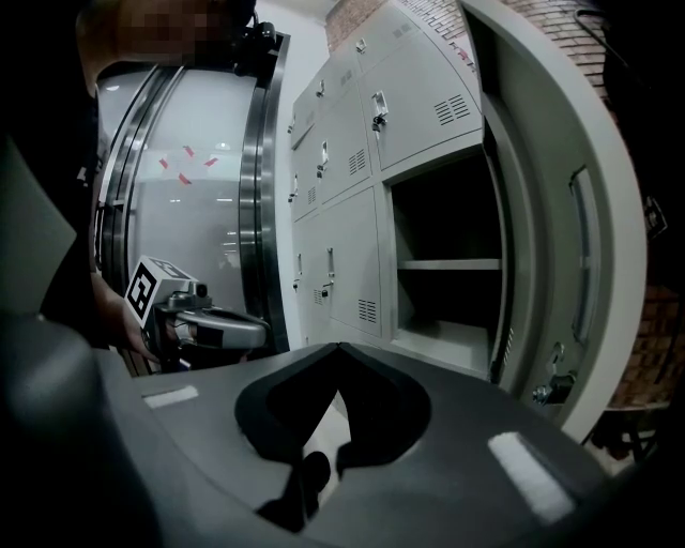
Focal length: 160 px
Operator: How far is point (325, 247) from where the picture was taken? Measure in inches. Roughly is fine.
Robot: Roughly 24 inches.
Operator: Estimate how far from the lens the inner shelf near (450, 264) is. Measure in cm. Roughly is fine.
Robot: Roughly 32 centimetres.
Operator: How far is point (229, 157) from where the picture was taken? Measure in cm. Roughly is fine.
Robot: Roughly 79 centimetres.
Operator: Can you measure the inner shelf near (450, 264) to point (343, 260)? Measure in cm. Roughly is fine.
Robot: Roughly 32 centimetres.
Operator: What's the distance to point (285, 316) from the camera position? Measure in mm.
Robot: Roughly 847 millimetres.
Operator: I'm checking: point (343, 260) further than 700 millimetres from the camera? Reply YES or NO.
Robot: NO.
